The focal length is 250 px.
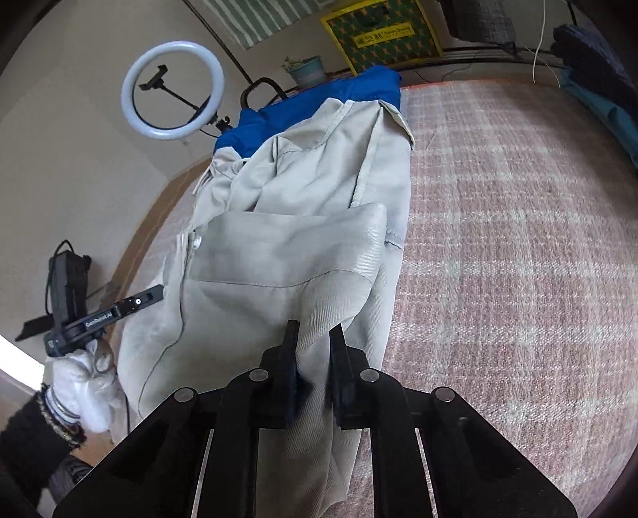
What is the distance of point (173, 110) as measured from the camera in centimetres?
142.5

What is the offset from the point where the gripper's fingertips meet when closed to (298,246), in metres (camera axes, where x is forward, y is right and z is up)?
(0.019, -0.011, 0.048)

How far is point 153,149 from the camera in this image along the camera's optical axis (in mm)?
1876

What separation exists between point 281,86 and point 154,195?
189.3 centimetres

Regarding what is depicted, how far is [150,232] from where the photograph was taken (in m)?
1.635

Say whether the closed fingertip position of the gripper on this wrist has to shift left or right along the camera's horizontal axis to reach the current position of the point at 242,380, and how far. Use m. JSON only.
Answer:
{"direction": "left", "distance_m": 0.026}

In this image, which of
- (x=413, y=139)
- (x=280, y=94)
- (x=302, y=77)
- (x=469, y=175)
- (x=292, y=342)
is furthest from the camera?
(x=280, y=94)

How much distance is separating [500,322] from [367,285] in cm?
7.5

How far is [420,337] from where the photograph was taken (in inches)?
4.60

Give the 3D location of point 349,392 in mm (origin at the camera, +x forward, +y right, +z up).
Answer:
(70, 11, -40)

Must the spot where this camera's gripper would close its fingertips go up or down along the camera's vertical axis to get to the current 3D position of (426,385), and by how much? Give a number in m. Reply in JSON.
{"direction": "down", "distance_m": 0.023}

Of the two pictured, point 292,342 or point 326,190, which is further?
point 326,190

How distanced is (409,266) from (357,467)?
0.392ft

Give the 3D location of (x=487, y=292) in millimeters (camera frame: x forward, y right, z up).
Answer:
(108, 94, -14)

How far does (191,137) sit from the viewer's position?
1.685 meters

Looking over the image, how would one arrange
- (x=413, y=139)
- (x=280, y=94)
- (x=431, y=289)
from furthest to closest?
(x=280, y=94) → (x=413, y=139) → (x=431, y=289)

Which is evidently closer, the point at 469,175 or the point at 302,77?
the point at 469,175

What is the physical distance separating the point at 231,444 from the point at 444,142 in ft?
0.834

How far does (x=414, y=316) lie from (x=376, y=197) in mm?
89

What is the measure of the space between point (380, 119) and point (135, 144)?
2.802 meters

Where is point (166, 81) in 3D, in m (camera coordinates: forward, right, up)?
(1.166, -1.107, 1.372)

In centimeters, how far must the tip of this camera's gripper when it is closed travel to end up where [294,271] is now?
3.8

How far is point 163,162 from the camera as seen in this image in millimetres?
2038

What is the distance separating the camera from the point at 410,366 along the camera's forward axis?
0.365 ft

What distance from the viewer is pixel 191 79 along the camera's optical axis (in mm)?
1162

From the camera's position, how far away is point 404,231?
151 millimetres

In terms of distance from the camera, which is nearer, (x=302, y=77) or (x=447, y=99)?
(x=447, y=99)
